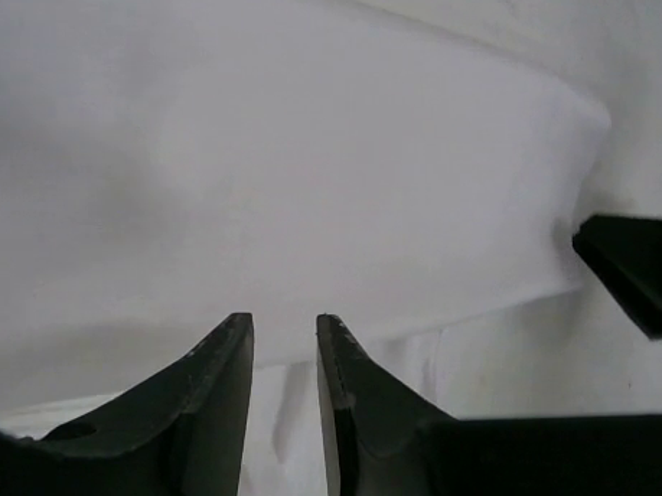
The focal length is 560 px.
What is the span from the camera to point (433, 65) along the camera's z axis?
0.274 m

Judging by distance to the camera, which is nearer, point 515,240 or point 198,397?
point 198,397

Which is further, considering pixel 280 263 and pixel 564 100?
pixel 564 100

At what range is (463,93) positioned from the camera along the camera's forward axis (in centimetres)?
29.2

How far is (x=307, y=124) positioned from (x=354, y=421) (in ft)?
0.550

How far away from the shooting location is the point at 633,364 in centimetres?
49.8

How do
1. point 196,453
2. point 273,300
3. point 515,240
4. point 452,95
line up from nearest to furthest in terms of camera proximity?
point 196,453
point 273,300
point 452,95
point 515,240

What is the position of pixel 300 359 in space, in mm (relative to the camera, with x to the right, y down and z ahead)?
(-13, 48, 239)

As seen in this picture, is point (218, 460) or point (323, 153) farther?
point (323, 153)

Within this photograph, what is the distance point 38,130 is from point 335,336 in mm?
110

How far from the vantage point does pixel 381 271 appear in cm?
26.7

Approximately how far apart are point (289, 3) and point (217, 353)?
0.155 m

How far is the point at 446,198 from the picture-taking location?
11.54 inches

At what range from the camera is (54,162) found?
0.540ft

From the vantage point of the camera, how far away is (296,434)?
0.243 metres

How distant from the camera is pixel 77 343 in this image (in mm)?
175

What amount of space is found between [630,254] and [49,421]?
306 millimetres

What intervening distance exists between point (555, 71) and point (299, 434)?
0.864 ft

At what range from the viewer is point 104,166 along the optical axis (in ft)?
0.573

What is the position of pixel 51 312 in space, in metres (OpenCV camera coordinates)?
(-0.087, 0.020, 0.168)

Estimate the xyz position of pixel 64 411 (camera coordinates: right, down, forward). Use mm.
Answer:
(-86, 53, 175)

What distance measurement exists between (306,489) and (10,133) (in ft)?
0.621

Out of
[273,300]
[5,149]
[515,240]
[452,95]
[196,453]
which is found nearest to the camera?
[196,453]
